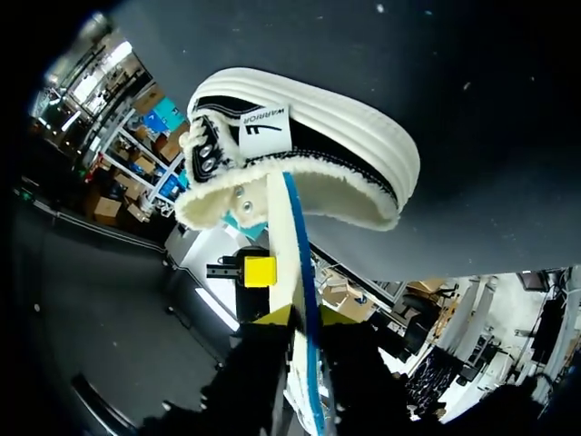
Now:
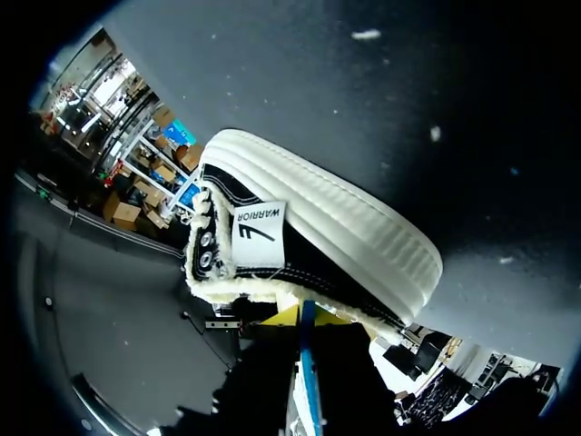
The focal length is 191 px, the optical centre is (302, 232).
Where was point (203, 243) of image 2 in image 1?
[203, 154]
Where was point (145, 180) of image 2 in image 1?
[125, 172]
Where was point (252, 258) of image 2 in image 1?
[261, 148]
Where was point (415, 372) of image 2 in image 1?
[404, 354]
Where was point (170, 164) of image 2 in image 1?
[149, 155]
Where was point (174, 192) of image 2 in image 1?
[154, 183]
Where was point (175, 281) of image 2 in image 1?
[159, 275]
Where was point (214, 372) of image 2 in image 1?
[204, 367]
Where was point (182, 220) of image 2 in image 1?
[163, 212]
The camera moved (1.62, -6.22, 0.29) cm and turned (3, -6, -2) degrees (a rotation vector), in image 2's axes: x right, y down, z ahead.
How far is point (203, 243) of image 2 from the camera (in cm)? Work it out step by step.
In image 1: (203, 154)
Lens distortion: too large to triangulate
Depth ~ 13.1 cm
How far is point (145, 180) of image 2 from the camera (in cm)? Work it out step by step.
In image 1: (125, 172)
Lens distortion: too large to triangulate
Depth ~ 190.5 cm
